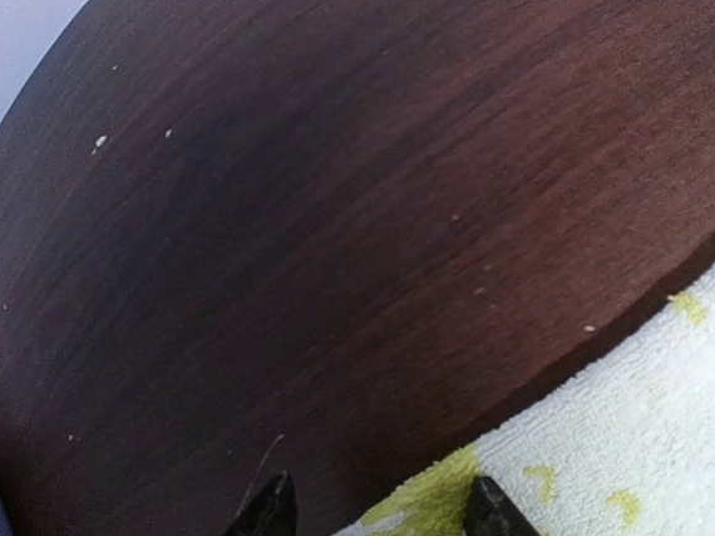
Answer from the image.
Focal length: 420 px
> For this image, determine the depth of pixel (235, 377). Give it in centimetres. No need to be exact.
12
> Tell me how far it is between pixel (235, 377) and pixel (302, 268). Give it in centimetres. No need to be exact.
4
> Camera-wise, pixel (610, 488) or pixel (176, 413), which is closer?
pixel (610, 488)
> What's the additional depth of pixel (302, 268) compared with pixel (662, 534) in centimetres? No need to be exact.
6
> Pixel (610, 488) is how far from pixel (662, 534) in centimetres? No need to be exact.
2
